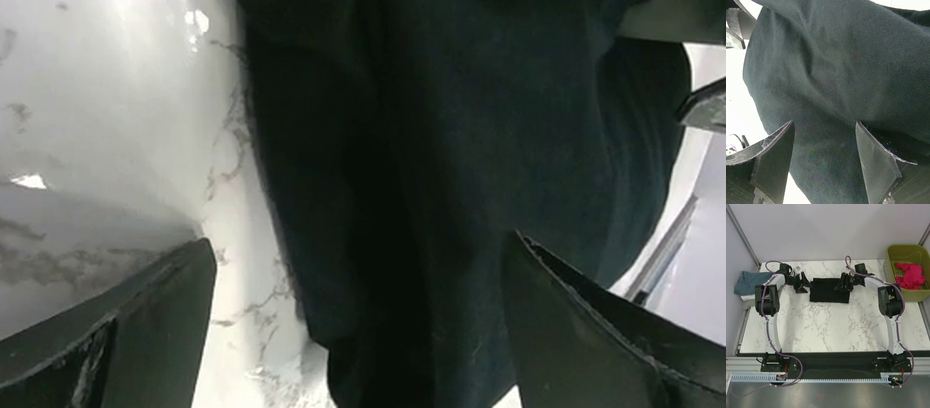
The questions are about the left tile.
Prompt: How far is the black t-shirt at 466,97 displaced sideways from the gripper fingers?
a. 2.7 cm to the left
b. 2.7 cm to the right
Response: b. 2.7 cm to the right

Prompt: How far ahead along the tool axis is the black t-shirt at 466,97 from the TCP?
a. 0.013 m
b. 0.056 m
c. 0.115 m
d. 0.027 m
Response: d. 0.027 m

